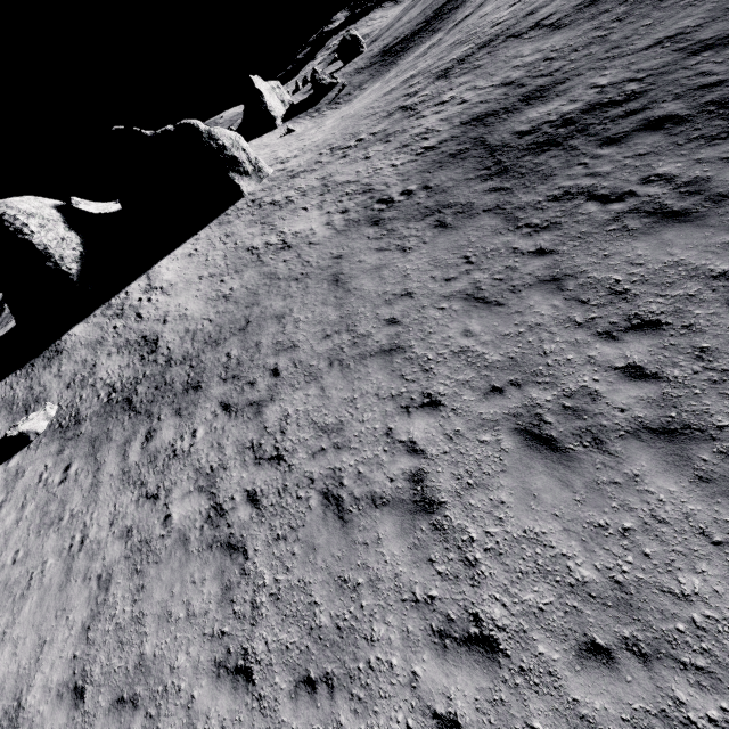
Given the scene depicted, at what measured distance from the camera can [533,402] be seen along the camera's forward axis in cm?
668

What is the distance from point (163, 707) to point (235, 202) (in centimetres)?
2852

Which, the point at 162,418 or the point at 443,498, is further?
the point at 162,418

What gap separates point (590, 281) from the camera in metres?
7.68

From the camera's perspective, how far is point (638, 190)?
8586mm

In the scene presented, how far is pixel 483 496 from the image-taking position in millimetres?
6090

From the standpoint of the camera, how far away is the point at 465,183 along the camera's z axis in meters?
13.1

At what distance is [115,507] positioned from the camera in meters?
10.8

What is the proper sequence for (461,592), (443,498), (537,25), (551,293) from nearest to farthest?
(461,592)
(443,498)
(551,293)
(537,25)

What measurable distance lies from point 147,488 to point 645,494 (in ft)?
39.0

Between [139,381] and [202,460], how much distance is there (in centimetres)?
737

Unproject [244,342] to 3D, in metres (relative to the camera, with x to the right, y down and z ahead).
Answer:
(-4.52, -0.84, 13.72)

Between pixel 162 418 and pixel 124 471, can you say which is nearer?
pixel 124 471

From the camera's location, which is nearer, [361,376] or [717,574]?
[717,574]

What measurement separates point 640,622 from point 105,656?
32.1 feet

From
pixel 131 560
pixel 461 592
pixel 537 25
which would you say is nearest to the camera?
pixel 461 592

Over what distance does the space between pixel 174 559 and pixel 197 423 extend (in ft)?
14.2

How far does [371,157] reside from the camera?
66.0 ft

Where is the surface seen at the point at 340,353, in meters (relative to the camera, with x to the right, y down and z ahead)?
(-0.71, -0.31, 10.59)

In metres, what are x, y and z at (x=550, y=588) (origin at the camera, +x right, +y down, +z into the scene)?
(2.50, 3.00, 4.89)

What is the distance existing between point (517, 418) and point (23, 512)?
53.0 ft

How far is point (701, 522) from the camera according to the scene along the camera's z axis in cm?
454

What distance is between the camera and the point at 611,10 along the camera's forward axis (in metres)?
15.4
